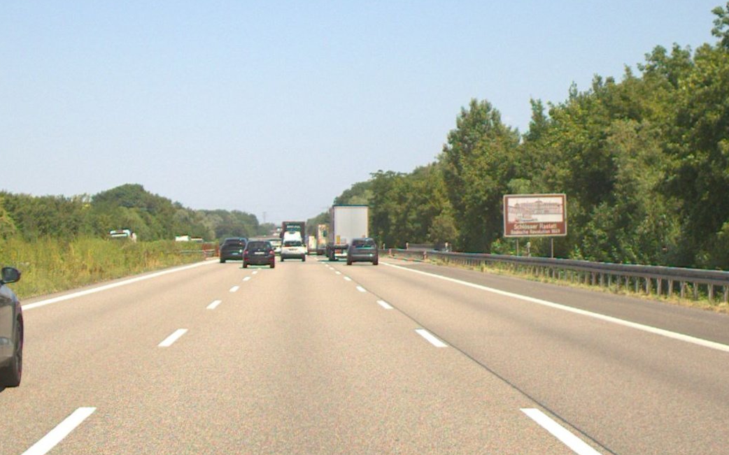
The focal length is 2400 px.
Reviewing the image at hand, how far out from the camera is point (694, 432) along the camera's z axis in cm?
1824

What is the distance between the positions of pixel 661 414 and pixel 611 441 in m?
2.79

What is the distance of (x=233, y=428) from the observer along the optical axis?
18504 mm

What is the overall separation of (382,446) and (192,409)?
3704 mm

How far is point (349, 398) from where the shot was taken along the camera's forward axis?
2188cm

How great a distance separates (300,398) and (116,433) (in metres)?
4.09

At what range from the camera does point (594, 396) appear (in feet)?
73.2

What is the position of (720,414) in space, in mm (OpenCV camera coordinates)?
(2967, 1551, 19983)

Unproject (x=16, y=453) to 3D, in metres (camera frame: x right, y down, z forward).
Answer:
(-2.40, 1.55, 16.46)

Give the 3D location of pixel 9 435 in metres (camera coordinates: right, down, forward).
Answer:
(-2.65, 1.55, 17.80)

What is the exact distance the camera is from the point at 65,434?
1760 cm

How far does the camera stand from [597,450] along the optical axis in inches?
659

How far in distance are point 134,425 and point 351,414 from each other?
2.04 m

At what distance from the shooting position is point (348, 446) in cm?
1701

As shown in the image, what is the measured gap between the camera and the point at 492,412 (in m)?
20.2

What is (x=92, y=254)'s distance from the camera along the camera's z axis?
74.4m

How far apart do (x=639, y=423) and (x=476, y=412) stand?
1601mm

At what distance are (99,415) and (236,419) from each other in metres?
1.11
